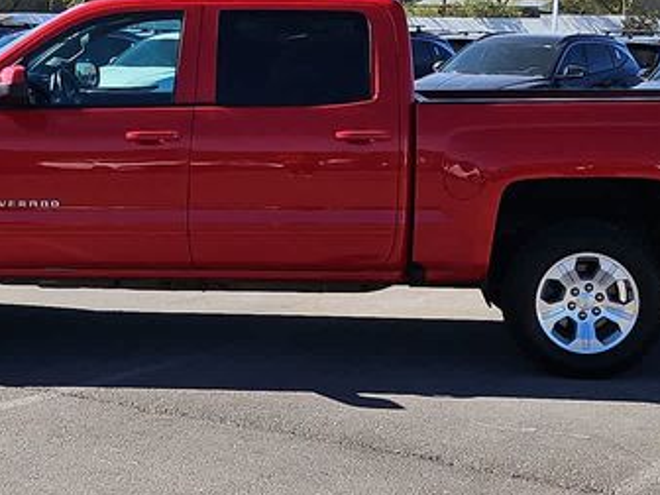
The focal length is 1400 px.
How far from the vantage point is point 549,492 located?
5.51 m

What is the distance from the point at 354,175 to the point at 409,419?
4.14 feet

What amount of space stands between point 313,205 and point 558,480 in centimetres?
198

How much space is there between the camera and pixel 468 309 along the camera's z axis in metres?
9.06

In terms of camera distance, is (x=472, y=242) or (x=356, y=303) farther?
(x=356, y=303)

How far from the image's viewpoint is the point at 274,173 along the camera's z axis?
6.93m

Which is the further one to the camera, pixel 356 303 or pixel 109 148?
pixel 356 303

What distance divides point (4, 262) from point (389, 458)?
2402 mm

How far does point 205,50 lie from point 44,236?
1.24 m

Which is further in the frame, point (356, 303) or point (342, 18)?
point (356, 303)

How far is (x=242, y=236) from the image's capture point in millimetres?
6968

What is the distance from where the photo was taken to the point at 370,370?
289 inches

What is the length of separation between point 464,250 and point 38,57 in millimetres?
2376

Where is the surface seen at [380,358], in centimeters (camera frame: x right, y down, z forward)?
(27, 60, 762)

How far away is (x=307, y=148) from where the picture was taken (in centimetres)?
691

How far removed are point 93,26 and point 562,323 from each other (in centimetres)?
282

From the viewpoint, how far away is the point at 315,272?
707 cm

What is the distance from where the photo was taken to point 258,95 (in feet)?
23.0

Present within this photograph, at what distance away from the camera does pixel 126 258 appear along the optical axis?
7.03 m

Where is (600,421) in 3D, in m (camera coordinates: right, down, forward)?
(1.22, 0.79, 6.47)

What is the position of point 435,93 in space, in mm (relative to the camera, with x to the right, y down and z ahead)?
(564, -827, 7507)
